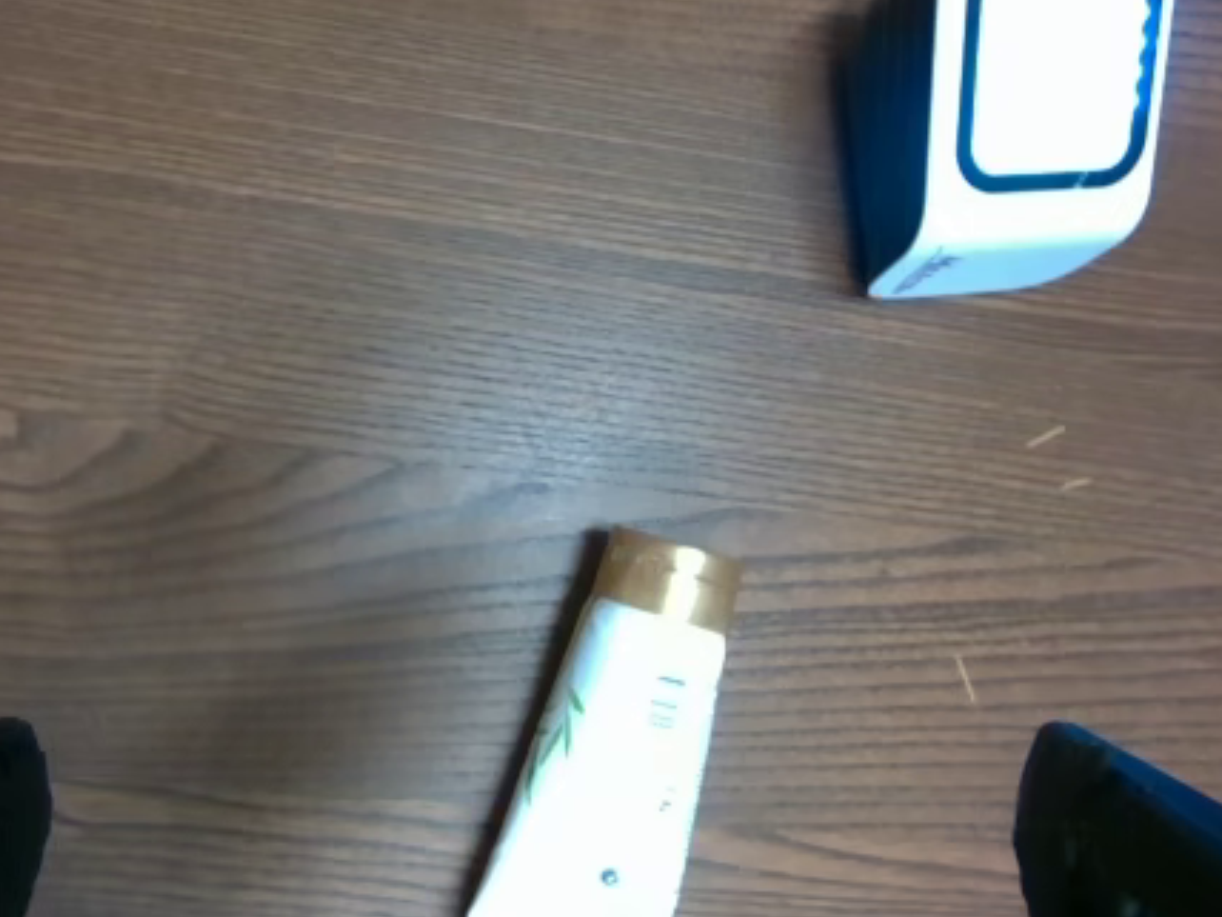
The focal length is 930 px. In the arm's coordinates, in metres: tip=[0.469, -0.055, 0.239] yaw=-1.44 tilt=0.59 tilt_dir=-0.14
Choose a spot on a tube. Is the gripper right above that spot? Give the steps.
Tube: at (578, 898)
Spot straight below the gripper: (399, 609)
Offset right in the image ~ 0.058 m
Offset up in the image ~ -0.091 m
Image right, in the arm's axes = (cos(yaw), sin(yaw)) = (cos(-1.44), sin(-1.44)) = (0.130, -0.991)
Image up, in the arm's axes = (-sin(yaw), cos(yaw)) = (0.991, 0.130)
Move = offset right * image right + offset up * image up = 0.058 * (0.130, -0.991) + (-0.091) * (0.991, 0.130) = (-0.083, -0.069) m
New position = tip + move = (0.469, -0.055) + (-0.083, -0.069) = (0.386, -0.124) m
Distance to move = sqrt((-0.083)**2 + (-0.069)**2) = 0.108 m
Lined up (within 0.02 m)? 0.108 >= 0.02, so no
